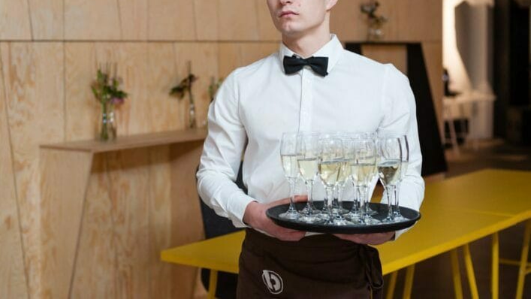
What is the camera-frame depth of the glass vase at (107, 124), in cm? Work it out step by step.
Edge pixels: (110, 104), (107, 141)
Real span parallel to the image plane ≈ 19.6 cm
Apparent span = √((110 - 107)² + (141 - 104)²) = 37 px
Focal length ≈ 860 px
Distance = focal length × real span / apparent span = 860 × 19.6 / 37 = 455.6 cm
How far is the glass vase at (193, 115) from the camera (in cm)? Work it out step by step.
Edge pixels: (191, 99), (192, 128)
Real span parallel to the image plane ≈ 17.1 cm
Apparent span = √((192 - 191)² + (128 - 99)²) = 29 px
Distance = focal length × real span / apparent span = 860 × 17.1 / 29 = 507.1 cm
